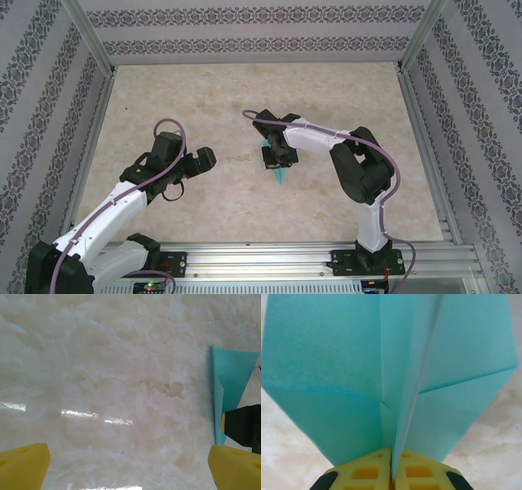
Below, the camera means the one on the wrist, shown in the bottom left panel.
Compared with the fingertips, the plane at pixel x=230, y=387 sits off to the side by 19.5 cm right.
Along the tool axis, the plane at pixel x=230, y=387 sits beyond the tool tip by 21.2 cm.
